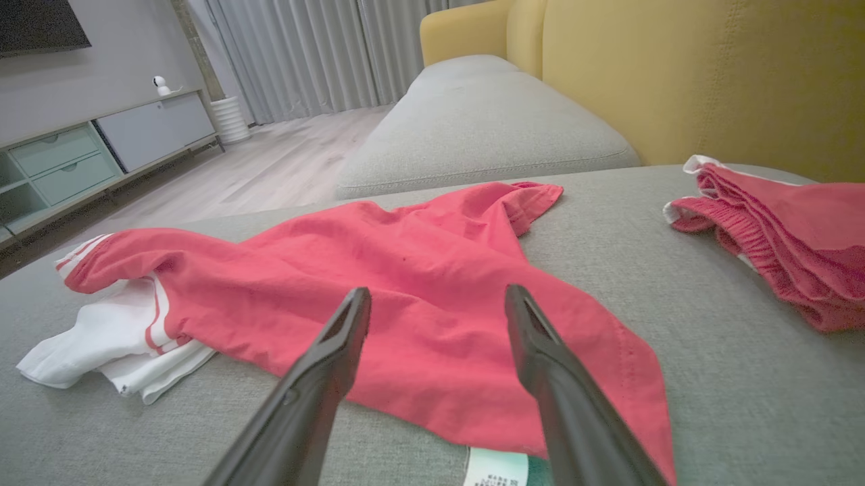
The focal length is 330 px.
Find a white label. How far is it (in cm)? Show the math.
Pixel: (497, 468)
Edge pixels: (467, 466), (528, 466)
Apparent span = 528 - 467 = 61 px
Real span ≈ 2.6 cm
Depth = focal length · real span / apparent span = 330 · 2.6 / 61 = 14.1 cm
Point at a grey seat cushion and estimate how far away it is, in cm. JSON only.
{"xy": [482, 125], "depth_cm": 66.2}
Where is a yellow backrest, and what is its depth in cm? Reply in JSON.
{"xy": [719, 78], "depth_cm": 42.1}
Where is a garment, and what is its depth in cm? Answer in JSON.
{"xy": [257, 291], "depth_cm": 21.3}
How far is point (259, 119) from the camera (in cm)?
361.3
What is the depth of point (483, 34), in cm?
230.8
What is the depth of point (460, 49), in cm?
240.8
